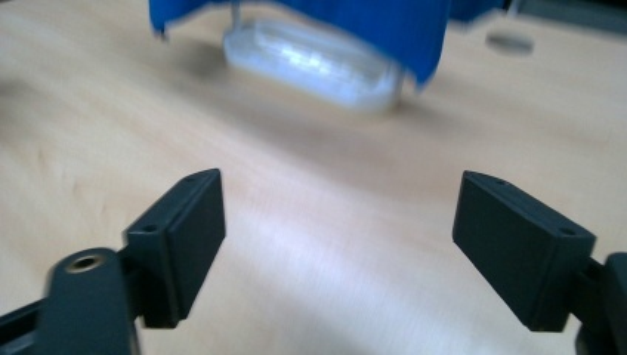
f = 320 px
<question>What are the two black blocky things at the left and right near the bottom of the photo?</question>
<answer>They are the fingers of a gripper.</answer>
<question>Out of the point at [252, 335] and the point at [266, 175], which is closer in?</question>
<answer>the point at [252, 335]</answer>
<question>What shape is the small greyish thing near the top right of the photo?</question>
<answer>It looks round and flat, like a disc.</answer>
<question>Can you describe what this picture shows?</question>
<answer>A dark two-fingered gripper is held open above a light wood-look surface, with a blurry blue item and a clear or silvery object at the top.</answer>
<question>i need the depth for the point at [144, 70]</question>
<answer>~29.1 cm</answer>
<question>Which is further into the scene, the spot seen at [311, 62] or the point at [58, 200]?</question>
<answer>the spot seen at [311, 62]</answer>
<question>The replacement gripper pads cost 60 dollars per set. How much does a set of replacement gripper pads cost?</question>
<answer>60 dollars</answer>
